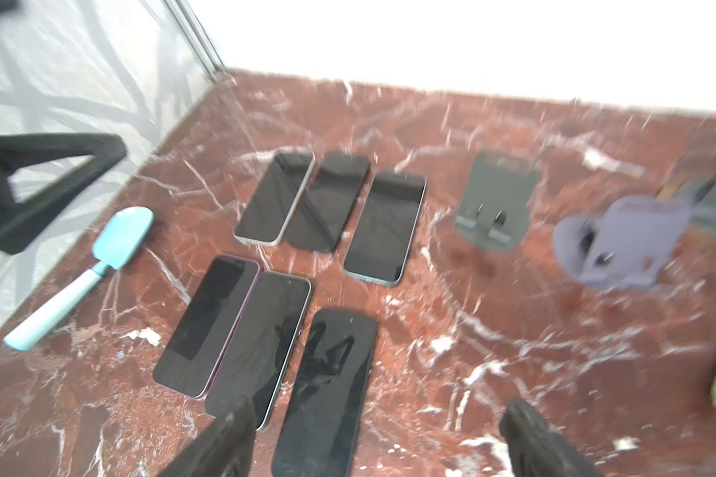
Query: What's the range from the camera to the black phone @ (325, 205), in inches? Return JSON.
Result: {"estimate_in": 15.7}
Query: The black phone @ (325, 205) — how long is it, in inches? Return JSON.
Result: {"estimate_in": 5.7}
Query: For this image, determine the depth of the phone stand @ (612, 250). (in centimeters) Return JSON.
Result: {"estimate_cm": 26.5}
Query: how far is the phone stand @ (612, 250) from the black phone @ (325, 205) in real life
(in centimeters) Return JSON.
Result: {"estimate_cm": 31.1}
